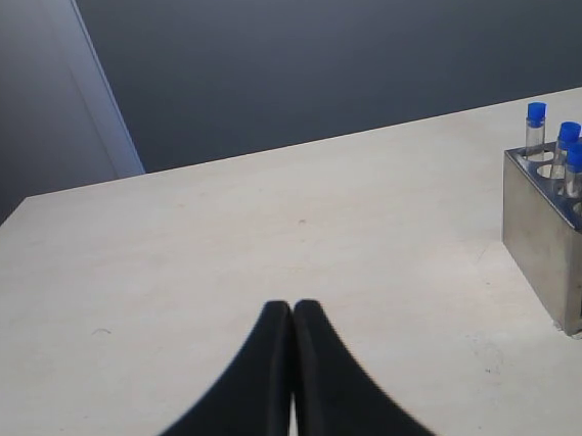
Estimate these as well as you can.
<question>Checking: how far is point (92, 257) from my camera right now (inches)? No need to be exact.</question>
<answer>22 in</answer>
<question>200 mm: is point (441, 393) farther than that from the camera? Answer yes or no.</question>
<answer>yes</answer>
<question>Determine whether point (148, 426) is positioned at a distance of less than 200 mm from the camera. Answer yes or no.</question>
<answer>no</answer>
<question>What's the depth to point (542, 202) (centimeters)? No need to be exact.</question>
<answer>34 cm</answer>
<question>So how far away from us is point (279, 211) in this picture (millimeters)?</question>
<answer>552 mm</answer>
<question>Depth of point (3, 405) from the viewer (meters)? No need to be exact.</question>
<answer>0.39 m</answer>
